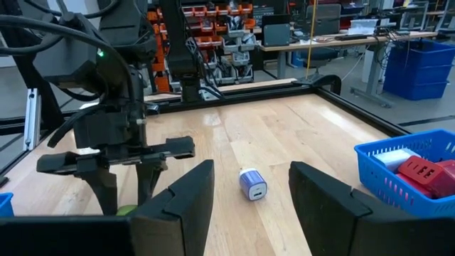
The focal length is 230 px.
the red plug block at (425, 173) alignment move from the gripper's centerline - Right by 21 centimetres, then down by 8 centimetres
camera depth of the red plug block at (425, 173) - 26 centimetres
